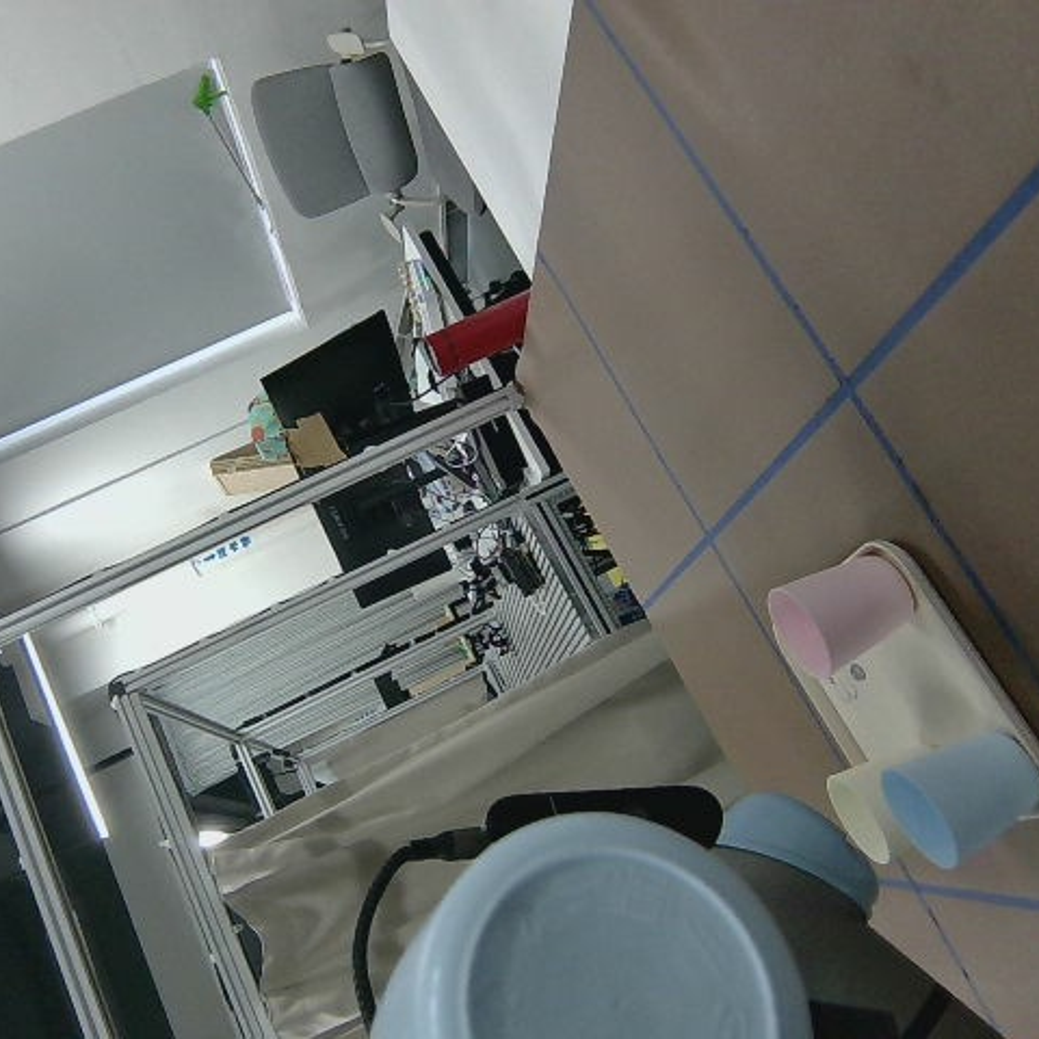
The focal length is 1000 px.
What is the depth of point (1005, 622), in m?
0.653
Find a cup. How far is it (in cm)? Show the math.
Position in the image: (838, 611)
Edge pixels: (782, 646), (896, 568)
Size in pixels = √((896 − 782)² + (646 − 568)²) = 138 px
Actual size ≈ 10.4 cm
Distance = focal length × actual size ÷ size in pixels = 1000 × 10.4 ÷ 138 = 75.4 cm
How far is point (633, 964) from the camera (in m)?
0.191
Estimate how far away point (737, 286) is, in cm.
78.5
